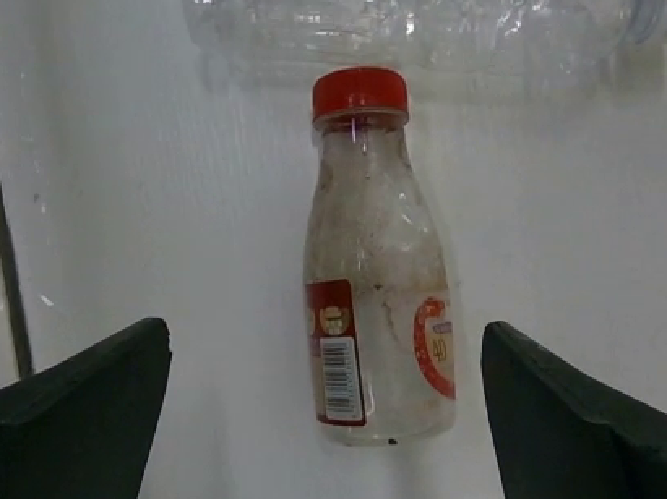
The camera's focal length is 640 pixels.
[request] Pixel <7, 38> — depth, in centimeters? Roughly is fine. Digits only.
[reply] 29
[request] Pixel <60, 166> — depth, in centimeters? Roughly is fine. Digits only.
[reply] 29
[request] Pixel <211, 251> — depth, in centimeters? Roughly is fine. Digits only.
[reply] 29
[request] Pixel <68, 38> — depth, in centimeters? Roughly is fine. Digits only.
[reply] 29
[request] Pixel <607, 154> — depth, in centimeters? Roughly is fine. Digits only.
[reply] 29
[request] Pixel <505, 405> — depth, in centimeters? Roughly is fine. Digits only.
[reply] 13
